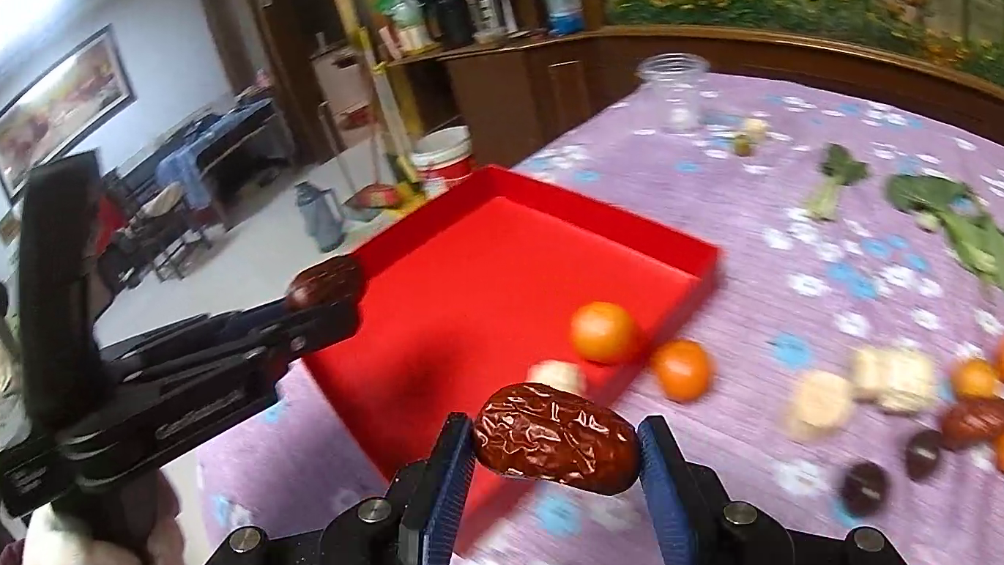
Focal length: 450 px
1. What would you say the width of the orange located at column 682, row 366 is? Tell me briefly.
2.9 centimeters
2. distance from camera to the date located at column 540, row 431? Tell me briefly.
Around 10.4 centimeters.
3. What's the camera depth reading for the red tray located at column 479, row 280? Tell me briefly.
33.4 centimeters, roughly.
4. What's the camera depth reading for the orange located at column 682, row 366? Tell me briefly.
It's roughly 22.3 centimeters from the lens.
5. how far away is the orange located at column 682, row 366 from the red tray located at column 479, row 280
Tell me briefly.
About 17.2 centimeters.
